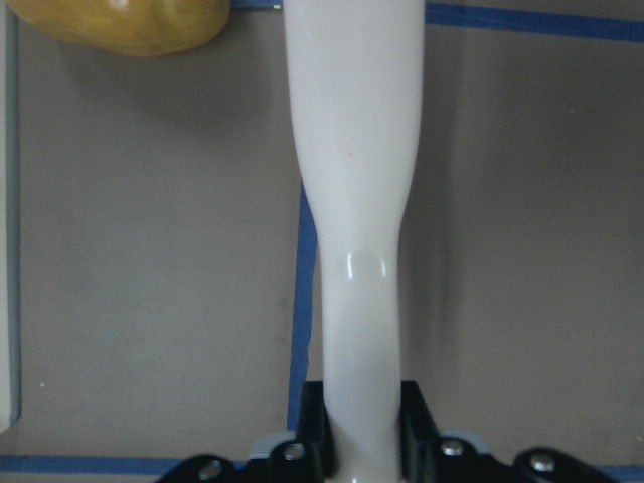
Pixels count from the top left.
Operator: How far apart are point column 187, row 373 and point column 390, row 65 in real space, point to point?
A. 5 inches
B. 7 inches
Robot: B
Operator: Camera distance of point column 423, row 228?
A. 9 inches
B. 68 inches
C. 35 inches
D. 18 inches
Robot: A
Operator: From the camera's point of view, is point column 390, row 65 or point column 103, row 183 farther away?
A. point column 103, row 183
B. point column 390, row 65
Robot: A
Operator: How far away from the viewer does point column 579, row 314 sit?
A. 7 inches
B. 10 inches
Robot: B
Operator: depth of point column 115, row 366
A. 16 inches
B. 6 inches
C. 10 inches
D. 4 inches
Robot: C
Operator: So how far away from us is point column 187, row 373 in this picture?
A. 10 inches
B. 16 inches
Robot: A
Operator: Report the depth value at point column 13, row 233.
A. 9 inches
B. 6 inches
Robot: A
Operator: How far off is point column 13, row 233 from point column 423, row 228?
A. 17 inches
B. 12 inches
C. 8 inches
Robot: C
